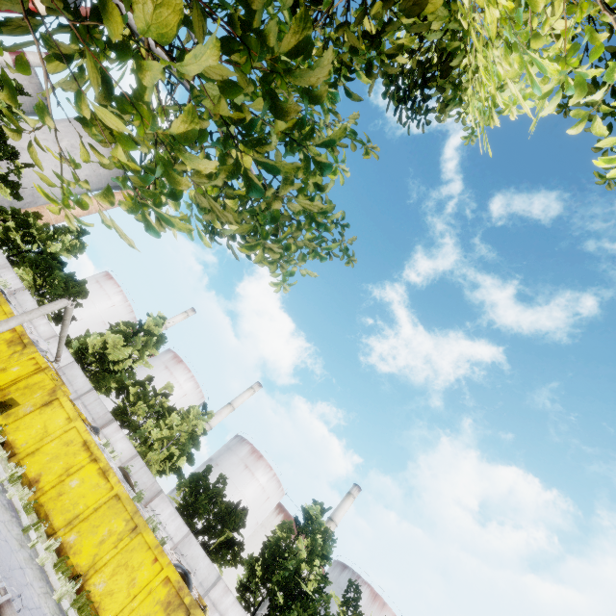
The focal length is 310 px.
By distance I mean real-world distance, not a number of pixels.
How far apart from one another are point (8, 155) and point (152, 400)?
3326cm

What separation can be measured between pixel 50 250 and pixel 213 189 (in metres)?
40.5

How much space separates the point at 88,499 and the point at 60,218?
3228 inches

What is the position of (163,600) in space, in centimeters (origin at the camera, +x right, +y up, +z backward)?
(-518, -1044, -1101)

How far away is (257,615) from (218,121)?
173 ft

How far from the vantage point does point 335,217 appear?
361 cm

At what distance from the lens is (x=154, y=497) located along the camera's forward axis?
1866 centimetres

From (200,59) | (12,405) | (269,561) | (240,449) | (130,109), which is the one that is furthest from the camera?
(240,449)

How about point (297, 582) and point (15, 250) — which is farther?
point (15, 250)

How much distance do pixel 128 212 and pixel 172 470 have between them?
2342cm

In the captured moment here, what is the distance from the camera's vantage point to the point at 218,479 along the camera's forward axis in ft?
80.2

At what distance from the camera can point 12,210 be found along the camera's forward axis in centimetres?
3447

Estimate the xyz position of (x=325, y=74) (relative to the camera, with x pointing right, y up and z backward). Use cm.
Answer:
(9, 118, -155)

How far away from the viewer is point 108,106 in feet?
5.91

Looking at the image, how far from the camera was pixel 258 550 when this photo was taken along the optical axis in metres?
71.1

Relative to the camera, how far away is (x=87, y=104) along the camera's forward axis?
5.37 feet

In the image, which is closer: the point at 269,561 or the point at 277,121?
the point at 277,121

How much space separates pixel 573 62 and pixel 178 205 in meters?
3.33

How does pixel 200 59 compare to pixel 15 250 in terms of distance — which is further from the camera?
pixel 15 250

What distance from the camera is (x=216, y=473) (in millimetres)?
46656

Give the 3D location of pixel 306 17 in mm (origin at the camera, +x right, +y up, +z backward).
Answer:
(-7, 1353, -1436)

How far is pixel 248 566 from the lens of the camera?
61.8 ft

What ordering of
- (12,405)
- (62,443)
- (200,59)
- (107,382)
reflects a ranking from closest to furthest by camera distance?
(200,59)
(62,443)
(12,405)
(107,382)
